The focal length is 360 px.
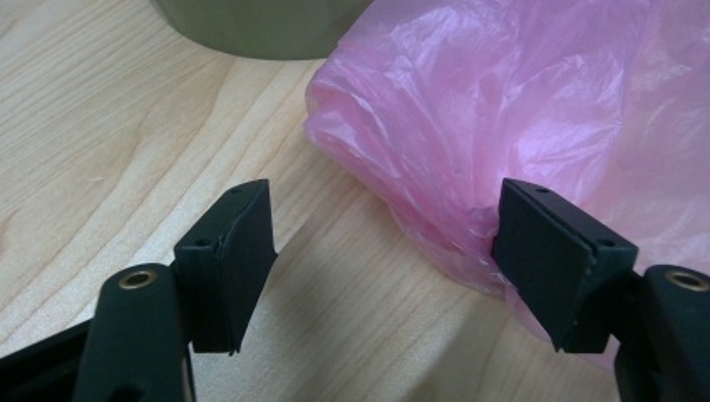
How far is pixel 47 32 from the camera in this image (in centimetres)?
15.9

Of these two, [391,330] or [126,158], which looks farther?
[126,158]

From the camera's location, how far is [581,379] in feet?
0.299

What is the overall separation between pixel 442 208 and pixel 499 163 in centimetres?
2.5

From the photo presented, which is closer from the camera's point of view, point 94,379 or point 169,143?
point 94,379

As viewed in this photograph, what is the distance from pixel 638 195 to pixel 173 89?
160 mm

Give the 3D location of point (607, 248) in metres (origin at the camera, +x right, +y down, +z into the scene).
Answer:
(0.044, 0.008, 0.063)

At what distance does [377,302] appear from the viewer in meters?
0.102

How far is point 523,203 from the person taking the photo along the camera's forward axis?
0.083 metres

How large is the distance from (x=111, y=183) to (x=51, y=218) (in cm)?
2.1

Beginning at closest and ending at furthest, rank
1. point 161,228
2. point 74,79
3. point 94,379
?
point 94,379, point 161,228, point 74,79

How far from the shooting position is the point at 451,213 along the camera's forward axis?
98 mm

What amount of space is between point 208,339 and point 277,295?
0.034 meters

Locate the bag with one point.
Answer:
(504, 109)

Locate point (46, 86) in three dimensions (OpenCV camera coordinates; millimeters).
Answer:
(-124, -46, 144)

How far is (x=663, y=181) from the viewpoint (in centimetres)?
10.1

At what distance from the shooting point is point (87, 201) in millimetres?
120

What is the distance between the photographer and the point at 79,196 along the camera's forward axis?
121 millimetres
